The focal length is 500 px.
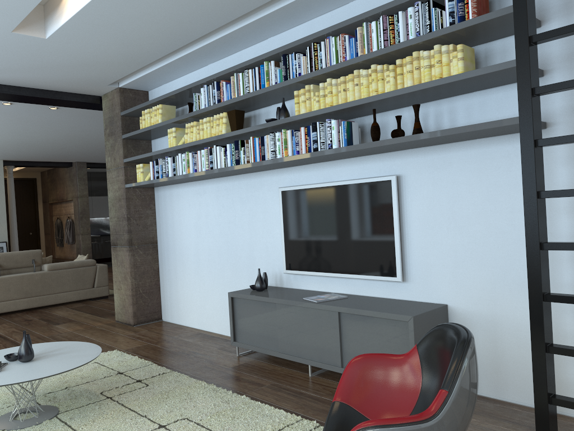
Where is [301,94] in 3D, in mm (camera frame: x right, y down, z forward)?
(116, -984, 4049)

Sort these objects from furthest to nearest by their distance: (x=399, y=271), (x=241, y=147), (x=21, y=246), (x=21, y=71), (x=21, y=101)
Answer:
(x=21, y=246) → (x=21, y=101) → (x=21, y=71) → (x=241, y=147) → (x=399, y=271)

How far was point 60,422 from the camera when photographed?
131 inches

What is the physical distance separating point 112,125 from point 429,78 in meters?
4.46

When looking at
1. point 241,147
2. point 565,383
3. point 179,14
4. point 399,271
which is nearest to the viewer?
point 565,383

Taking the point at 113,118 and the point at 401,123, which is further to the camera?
the point at 113,118

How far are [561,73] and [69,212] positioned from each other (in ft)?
45.3

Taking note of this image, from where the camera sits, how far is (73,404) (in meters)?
3.63

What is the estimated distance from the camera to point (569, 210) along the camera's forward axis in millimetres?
2947

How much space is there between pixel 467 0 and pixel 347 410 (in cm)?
243

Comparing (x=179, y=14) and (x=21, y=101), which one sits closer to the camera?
(x=179, y=14)

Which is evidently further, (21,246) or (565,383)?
(21,246)

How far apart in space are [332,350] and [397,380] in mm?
1552

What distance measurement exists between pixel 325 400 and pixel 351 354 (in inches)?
15.4

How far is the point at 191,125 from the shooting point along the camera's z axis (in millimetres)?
5191

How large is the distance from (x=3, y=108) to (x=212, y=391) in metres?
5.46

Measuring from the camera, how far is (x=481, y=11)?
2.99 metres

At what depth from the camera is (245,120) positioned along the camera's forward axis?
5.08m

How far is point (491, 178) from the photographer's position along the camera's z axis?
3.28m

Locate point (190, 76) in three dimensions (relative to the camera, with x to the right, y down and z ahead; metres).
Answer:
(-1.12, -1.62, 5.76)

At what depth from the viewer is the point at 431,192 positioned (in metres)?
3.59

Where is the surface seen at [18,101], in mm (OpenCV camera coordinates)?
(-3344, -1422, 6197)

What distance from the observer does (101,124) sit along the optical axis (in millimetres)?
8492
